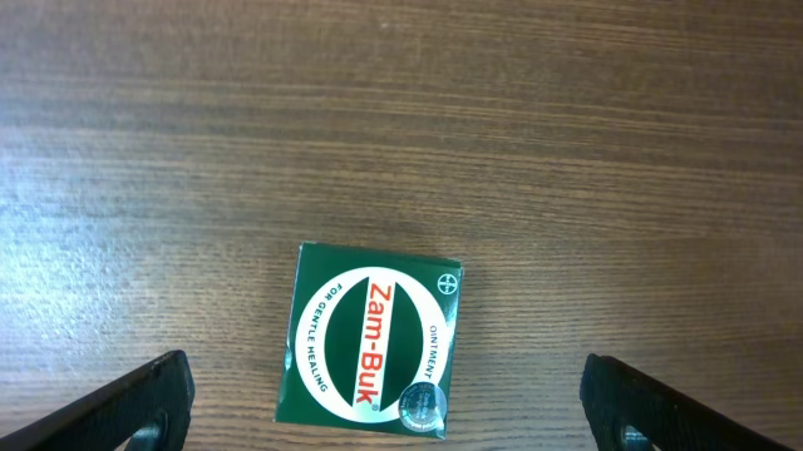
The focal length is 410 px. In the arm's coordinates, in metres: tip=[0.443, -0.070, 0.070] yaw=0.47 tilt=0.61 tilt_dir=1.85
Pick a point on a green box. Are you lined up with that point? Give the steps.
Green box: pixel (366, 376)
Spot straight below the gripper: (378, 345)
Offset right in the picture ≈ -0.004 m
Offset up in the picture ≈ -0.010 m
Picture right, in the arm's axes = (cos(yaw), sin(yaw)) = (cos(0.47), sin(0.47)) = (0.892, 0.453)
Picture up, in the arm's axes = (-sin(yaw), cos(yaw)) = (-0.453, 0.892)
Move = offset right × picture right + offset up × picture up = -0.004 × (0.892, 0.453) + (-0.010) × (-0.453, 0.892) = (0.001, -0.011) m
New position = tip + move = (0.443, -0.070) + (0.001, -0.011) = (0.444, -0.081) m
Length of the move = √(0.001² + (-0.011)²) = 0.011 m
Lined up (within 0.02 m)? 0.011 < 0.02, so yes
